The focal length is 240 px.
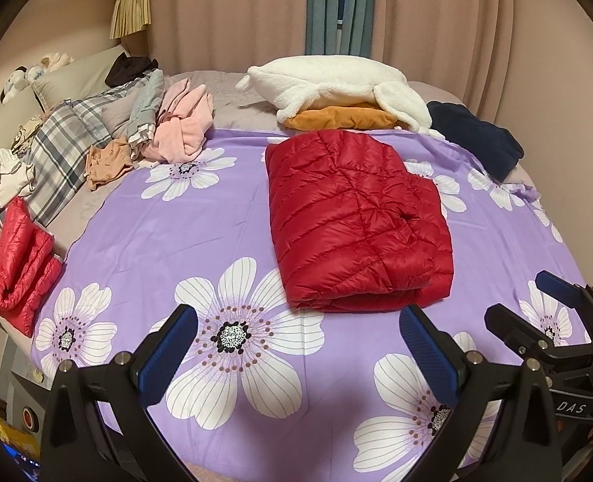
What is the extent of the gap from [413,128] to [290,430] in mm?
734

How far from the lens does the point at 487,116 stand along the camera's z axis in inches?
41.02

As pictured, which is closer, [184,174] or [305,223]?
[305,223]

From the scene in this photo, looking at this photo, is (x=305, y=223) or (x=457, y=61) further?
(x=457, y=61)

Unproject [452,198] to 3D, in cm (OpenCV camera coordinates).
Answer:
(38.6, -10.4, 50.0)

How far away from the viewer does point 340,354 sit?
28.4cm

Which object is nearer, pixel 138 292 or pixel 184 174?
pixel 138 292

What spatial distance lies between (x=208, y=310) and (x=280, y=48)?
138.1 cm

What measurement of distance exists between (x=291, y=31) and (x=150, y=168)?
107.4 centimetres

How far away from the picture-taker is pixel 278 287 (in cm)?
36.1

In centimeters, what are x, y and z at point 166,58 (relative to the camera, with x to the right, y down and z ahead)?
(-83.4, -115.1, 103.3)

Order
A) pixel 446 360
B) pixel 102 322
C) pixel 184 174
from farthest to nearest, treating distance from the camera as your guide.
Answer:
pixel 184 174 > pixel 102 322 > pixel 446 360

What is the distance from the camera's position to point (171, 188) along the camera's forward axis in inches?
21.39

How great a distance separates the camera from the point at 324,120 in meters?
0.60

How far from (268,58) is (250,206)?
1.15 meters

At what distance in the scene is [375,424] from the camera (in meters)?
0.22

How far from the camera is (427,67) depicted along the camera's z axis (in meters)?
0.98

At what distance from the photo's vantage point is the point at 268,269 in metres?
0.38

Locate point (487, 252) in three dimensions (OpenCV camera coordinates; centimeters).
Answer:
(39.5, 2.6, 38.5)

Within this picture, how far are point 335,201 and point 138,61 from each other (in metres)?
1.63

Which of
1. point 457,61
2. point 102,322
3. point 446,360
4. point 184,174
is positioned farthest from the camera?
point 457,61

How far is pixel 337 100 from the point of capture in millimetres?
603

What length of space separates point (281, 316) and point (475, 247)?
1.324 feet
